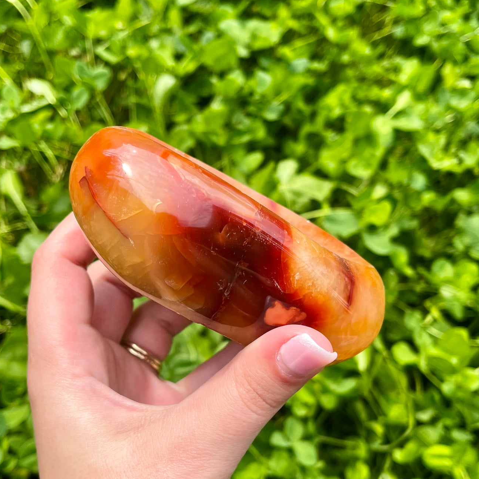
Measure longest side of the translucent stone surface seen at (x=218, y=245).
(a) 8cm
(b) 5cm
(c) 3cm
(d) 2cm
a
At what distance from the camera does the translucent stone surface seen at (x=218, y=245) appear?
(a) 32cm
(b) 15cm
b
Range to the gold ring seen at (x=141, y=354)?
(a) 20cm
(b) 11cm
a
